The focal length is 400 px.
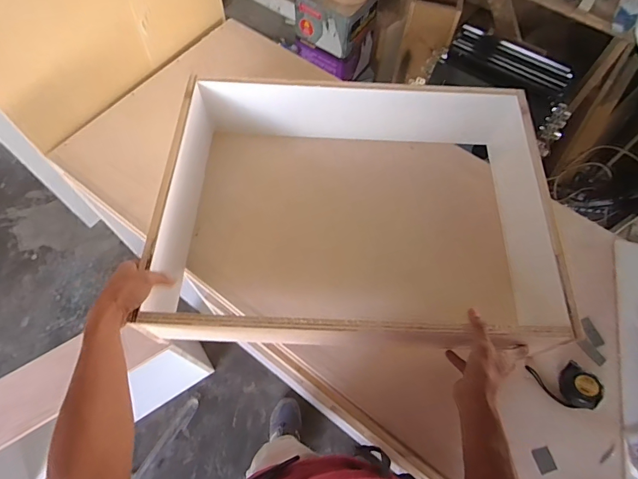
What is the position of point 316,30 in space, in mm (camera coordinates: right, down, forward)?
(-7, -730, 1399)

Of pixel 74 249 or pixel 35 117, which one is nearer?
pixel 35 117

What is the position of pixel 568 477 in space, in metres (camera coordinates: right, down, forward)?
(0.387, 0.368, 0.614)

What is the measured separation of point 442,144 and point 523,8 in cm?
149.2

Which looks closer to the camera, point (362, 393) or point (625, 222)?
point (362, 393)

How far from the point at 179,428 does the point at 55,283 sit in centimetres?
76.2

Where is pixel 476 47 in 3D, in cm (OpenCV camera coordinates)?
(54.1, -65.6, 136.5)

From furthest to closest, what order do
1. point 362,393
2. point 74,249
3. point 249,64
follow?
point 74,249 > point 249,64 > point 362,393

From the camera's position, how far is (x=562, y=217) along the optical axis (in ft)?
2.622

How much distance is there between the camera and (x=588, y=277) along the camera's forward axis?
0.751 m

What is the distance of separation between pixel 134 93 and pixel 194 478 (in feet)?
3.848

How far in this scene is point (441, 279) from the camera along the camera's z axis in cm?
83.7

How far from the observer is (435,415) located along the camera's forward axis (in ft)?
2.129

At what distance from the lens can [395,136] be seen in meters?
0.957

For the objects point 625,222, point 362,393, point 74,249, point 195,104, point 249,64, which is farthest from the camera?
point 74,249

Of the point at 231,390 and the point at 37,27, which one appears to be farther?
the point at 231,390

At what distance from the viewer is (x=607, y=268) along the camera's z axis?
29.38 inches

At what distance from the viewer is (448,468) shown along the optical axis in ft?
2.072

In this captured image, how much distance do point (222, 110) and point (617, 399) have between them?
0.909 m

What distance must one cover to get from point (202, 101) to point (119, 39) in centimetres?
25.2

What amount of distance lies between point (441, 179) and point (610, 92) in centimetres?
104.6

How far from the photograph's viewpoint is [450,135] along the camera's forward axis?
0.900 metres

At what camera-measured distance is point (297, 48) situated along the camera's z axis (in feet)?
4.982
